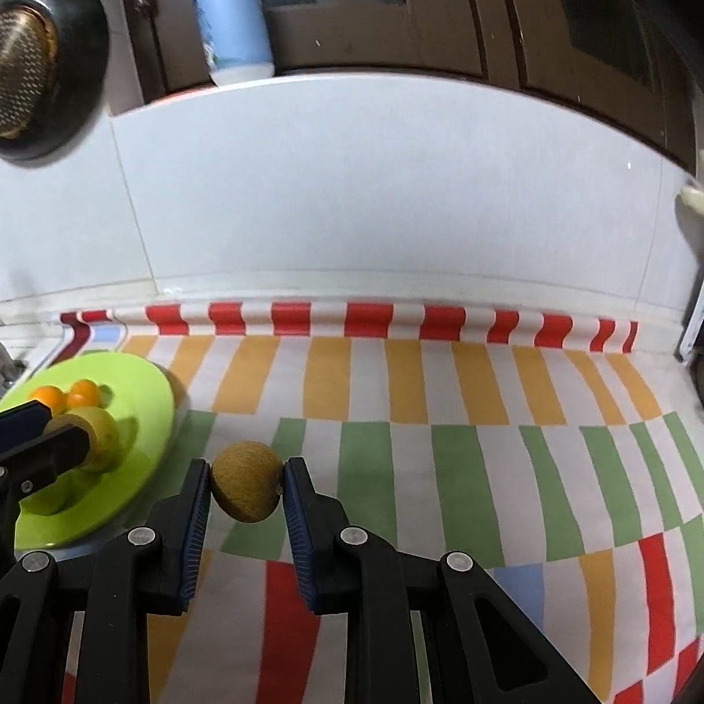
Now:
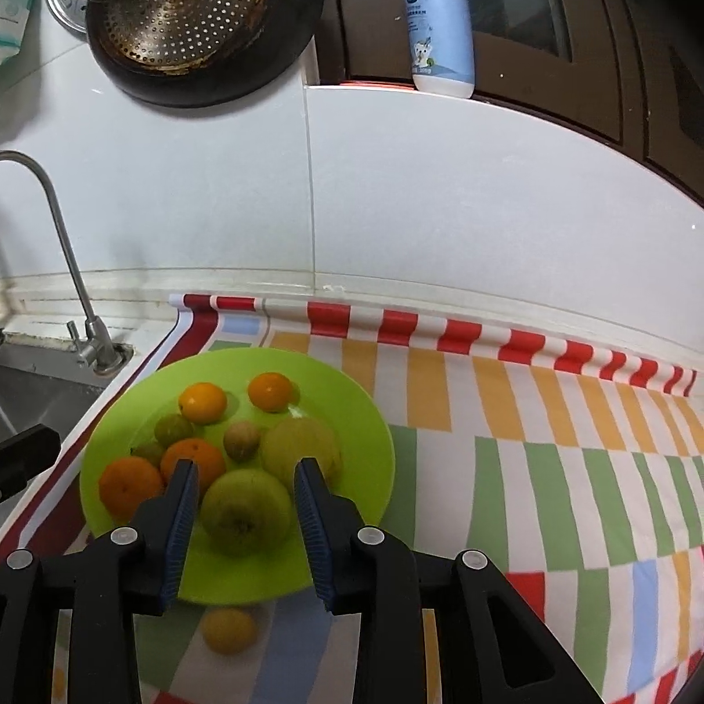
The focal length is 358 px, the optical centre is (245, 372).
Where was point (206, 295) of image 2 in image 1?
[75, 312]
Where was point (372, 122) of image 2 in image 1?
[166, 133]
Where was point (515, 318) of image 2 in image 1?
[359, 290]
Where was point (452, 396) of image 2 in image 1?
[271, 379]
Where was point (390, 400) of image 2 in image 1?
[204, 387]
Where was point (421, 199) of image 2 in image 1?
[224, 192]
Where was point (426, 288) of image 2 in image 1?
[253, 275]
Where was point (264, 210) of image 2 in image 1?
[103, 232]
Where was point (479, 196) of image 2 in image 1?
[282, 173]
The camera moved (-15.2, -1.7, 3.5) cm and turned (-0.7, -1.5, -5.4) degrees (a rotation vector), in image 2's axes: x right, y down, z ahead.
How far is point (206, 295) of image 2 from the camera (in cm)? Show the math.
Same point in image 1: (75, 312)
Lens distortion: too large to triangulate
Depth ≈ 37.9 cm
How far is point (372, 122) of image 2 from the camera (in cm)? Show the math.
Same point in image 1: (166, 133)
Lens distortion: too large to triangulate
Depth ≈ 23.5 cm
